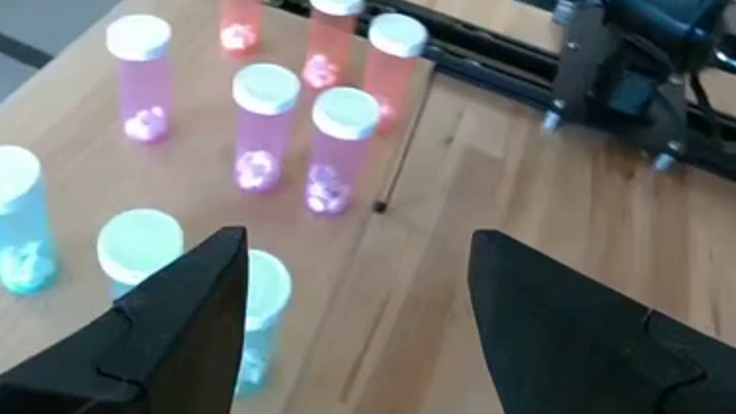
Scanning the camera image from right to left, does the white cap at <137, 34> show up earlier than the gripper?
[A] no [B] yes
[A] no
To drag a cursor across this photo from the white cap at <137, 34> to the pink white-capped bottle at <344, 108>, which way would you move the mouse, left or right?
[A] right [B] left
[A] right
